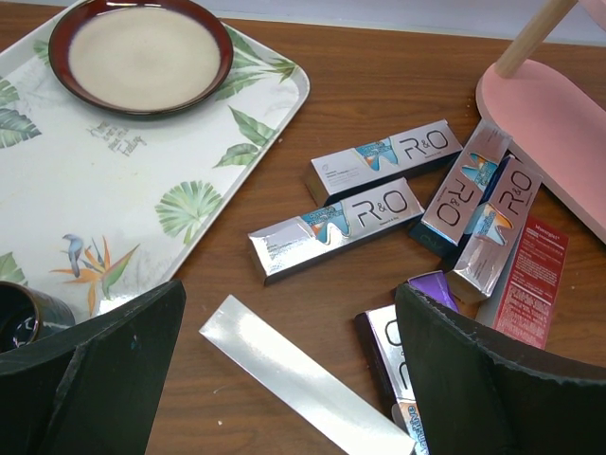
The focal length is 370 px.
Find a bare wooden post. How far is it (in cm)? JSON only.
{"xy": [534, 34], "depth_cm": 46.5}
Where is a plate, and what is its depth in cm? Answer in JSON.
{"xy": [140, 55], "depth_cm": 44.3}
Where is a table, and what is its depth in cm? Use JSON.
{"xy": [379, 85], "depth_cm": 51.6}
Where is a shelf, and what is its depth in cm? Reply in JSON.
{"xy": [559, 132], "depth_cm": 50.2}
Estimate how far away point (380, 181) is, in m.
0.411
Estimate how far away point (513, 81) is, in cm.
52.5
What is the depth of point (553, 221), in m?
0.477
